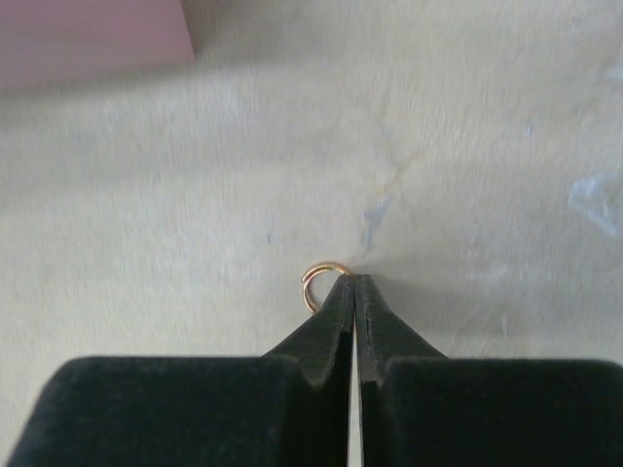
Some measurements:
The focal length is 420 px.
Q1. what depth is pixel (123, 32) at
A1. Around 4.0in.

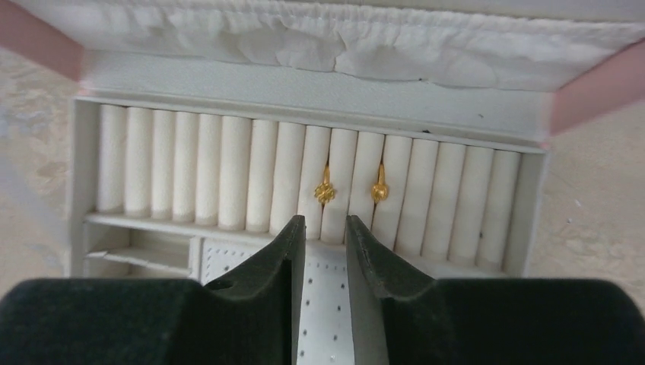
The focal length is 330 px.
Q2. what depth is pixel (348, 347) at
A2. Around 6.7in.

